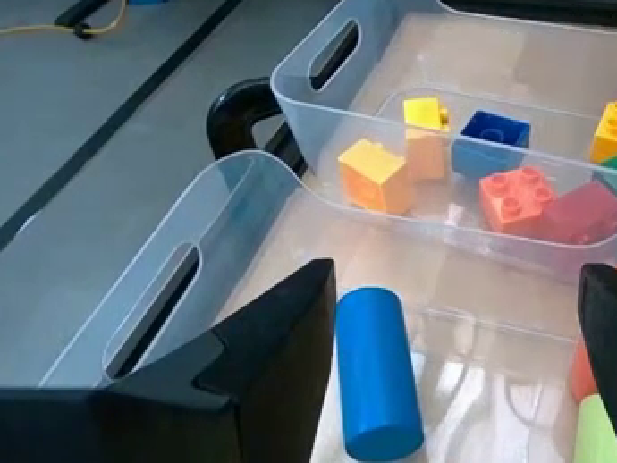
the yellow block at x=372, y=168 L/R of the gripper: Left.
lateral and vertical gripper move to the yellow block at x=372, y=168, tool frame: 2.0 cm to the left, then 3.5 cm down.
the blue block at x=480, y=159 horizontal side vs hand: Right.
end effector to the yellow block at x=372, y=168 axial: 18.3 cm.
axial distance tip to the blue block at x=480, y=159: 14.8 cm.
